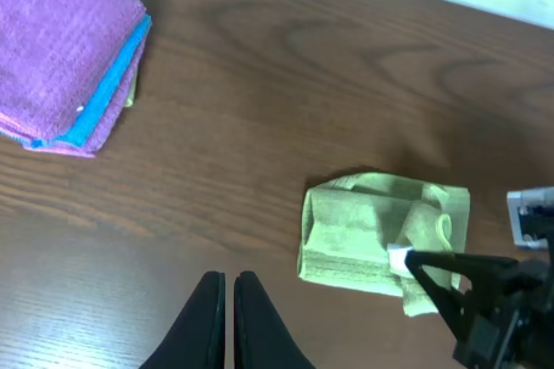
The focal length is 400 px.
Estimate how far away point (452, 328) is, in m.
0.305
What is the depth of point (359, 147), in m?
0.448
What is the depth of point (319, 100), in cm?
45.1
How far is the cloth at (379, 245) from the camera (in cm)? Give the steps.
Actual size ≈ 12.7 cm
Edge pixels: (371, 291), (393, 175)
Size in the image = √((393 − 371)² + (291 − 175)²) = 118 px
Distance = focal length × actual size / size in the image = 400 × 12.7 / 118 = 43.1 cm
